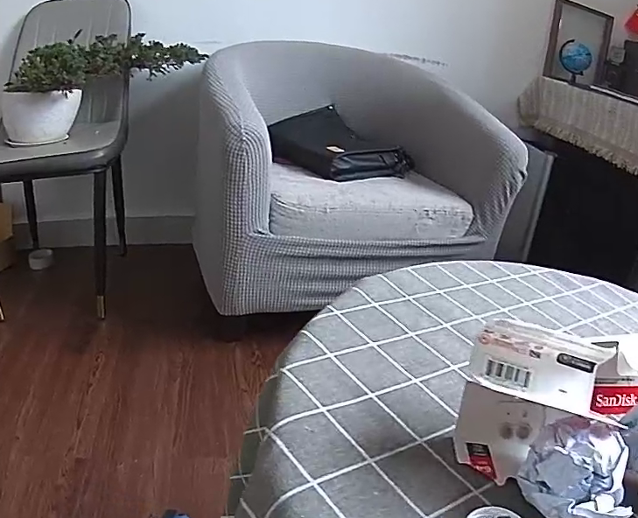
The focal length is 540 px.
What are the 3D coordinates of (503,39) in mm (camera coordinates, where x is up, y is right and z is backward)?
(757, 589, -1617)

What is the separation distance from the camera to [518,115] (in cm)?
173.2

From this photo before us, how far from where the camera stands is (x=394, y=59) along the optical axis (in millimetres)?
1517

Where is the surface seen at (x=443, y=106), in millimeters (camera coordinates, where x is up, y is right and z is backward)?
(408, 313, -1341)

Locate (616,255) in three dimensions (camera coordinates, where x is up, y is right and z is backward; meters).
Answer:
(0.057, 1.015, -1.661)

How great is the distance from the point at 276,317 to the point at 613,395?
111.5cm

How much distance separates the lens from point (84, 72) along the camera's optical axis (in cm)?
111.3

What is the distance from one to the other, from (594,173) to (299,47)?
0.968 metres

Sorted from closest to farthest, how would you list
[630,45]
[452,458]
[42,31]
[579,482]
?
[579,482] < [452,458] < [42,31] < [630,45]

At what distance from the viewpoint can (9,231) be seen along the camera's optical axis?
1519 mm

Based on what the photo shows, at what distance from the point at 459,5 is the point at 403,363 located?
1573 mm

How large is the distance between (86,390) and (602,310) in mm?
984

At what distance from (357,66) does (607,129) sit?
72.3 cm

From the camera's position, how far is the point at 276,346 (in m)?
1.244

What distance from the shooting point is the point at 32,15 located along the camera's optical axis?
4.393 ft

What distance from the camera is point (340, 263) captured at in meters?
1.155

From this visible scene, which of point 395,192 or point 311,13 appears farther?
point 311,13

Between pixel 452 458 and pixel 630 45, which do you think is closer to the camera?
pixel 452 458

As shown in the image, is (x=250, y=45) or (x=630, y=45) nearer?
(x=250, y=45)

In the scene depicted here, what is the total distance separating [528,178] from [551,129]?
18.5cm

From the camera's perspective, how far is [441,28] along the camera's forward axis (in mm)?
1581

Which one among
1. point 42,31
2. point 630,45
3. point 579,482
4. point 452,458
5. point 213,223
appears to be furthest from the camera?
point 630,45

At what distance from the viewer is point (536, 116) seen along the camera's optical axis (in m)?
1.679
